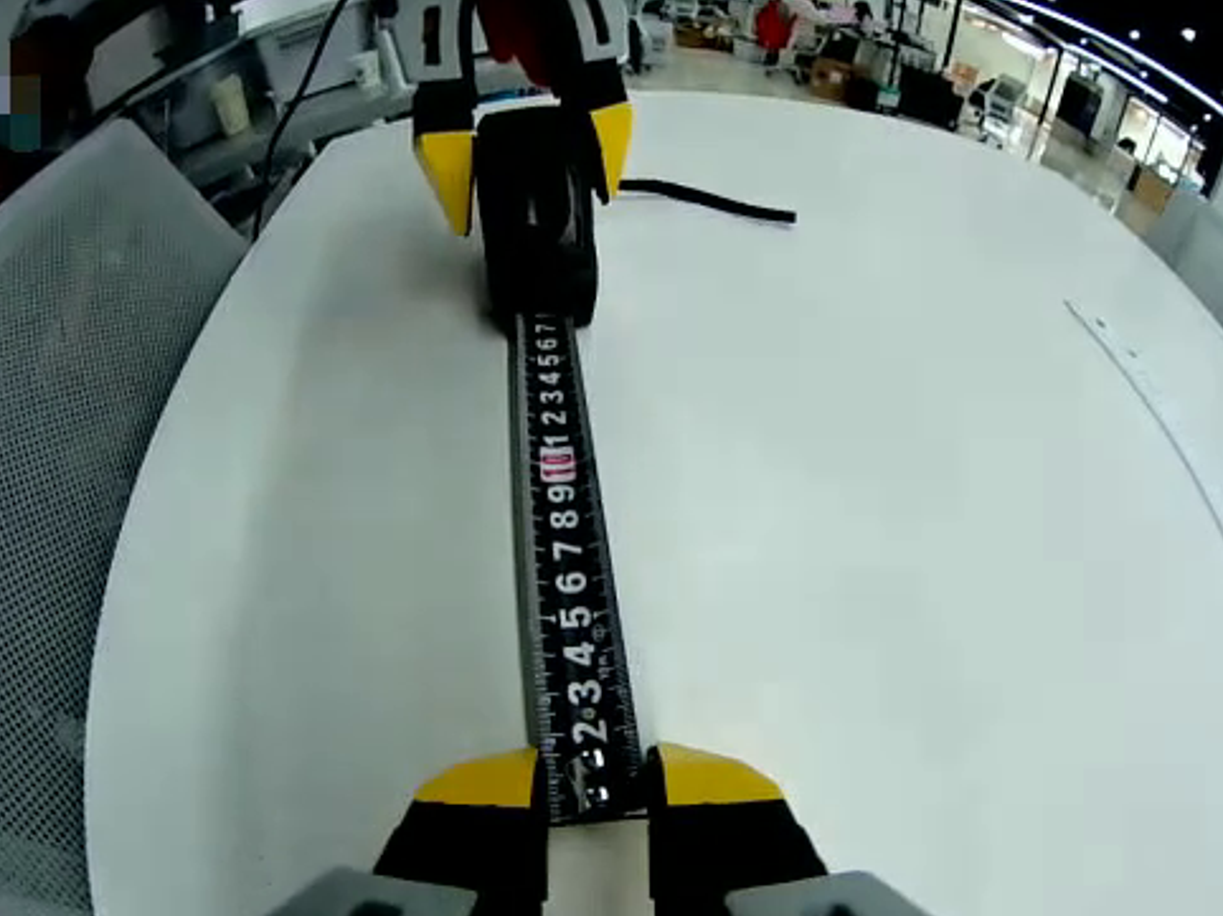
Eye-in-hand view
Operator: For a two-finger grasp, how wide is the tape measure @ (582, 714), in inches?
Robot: 1.0 inches
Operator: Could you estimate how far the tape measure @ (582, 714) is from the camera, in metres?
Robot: 0.119 metres
